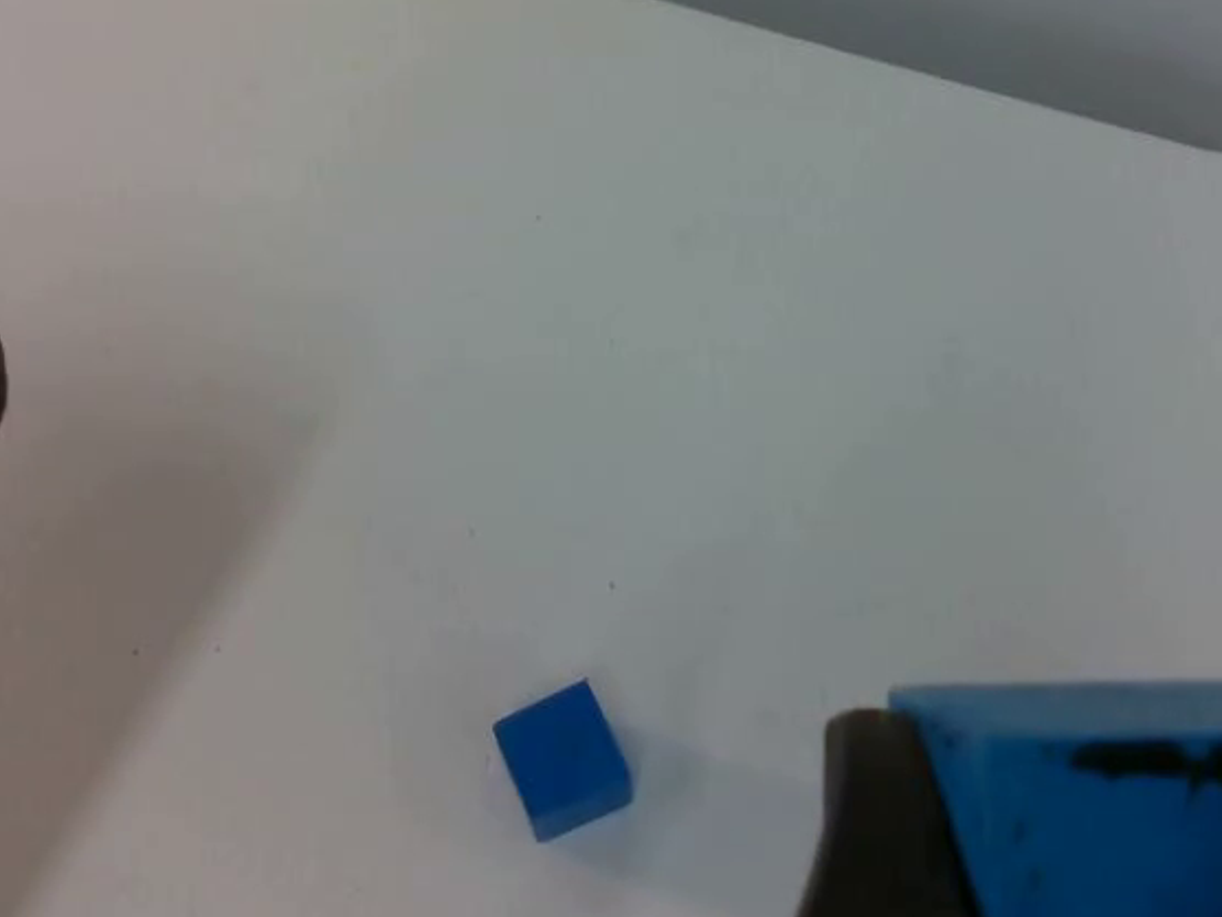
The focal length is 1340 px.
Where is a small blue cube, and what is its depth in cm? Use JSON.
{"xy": [563, 757], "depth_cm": 36.2}
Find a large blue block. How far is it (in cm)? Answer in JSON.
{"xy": [1157, 803], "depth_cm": 8.3}
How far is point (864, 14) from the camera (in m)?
0.555
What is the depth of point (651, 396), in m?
0.453
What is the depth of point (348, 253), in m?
0.483
